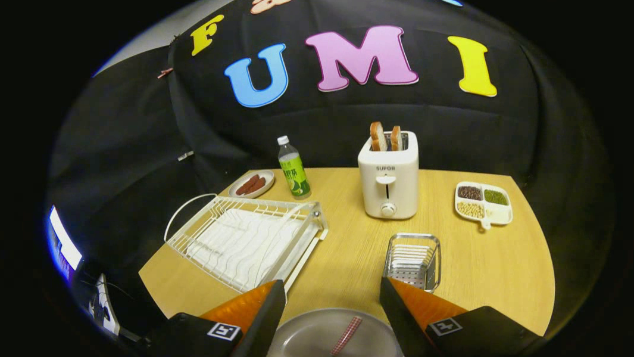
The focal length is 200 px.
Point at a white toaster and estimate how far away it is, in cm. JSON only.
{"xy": [387, 166], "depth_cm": 34.7}
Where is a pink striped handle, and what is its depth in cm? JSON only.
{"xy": [355, 320], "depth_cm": 24.7}
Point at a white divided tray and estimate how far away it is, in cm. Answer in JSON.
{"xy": [498, 213], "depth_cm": 32.8}
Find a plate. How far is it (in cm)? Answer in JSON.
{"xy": [265, 174], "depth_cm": 76.3}
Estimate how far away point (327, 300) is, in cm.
29.9
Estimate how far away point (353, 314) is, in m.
0.257
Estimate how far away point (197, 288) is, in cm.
36.7
